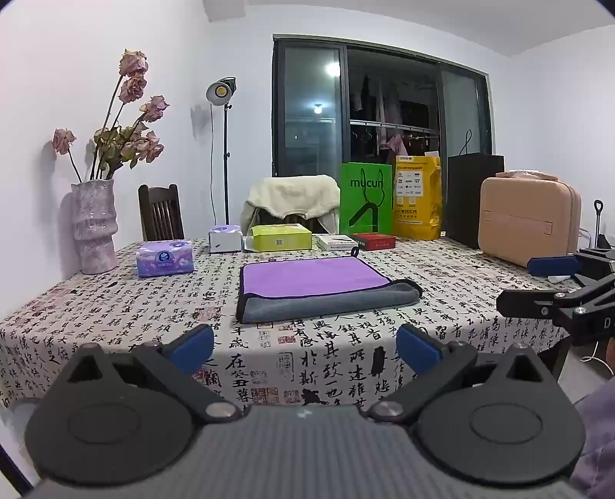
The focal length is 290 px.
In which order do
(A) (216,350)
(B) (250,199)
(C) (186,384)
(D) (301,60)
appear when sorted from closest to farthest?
(C) (186,384)
(A) (216,350)
(B) (250,199)
(D) (301,60)

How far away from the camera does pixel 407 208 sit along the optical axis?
100.4 centimetres

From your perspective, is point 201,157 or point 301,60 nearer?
point 201,157

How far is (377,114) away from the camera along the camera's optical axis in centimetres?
317.2

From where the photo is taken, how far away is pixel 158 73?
1.105 m

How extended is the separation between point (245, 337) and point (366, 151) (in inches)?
133.93

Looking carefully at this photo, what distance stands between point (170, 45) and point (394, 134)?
2780 mm

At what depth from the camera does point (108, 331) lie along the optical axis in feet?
1.124

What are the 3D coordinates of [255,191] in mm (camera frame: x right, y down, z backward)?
(-307, -399, -1729)

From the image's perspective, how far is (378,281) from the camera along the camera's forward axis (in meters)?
0.553

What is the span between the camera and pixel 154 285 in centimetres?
54.4

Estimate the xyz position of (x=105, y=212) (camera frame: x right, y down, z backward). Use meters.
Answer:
(-0.516, -0.112, -0.605)

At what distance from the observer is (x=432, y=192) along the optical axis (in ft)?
3.162

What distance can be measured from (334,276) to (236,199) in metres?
1.810

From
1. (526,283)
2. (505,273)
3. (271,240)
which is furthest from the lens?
(271,240)

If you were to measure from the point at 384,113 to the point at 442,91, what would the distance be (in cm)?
90.6

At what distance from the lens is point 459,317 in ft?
1.275

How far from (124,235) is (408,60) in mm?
2991

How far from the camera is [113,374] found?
6.4cm

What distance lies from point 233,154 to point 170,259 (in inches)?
71.14

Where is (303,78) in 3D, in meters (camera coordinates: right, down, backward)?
(-0.016, -1.605, -2.237)

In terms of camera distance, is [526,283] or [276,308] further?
[526,283]
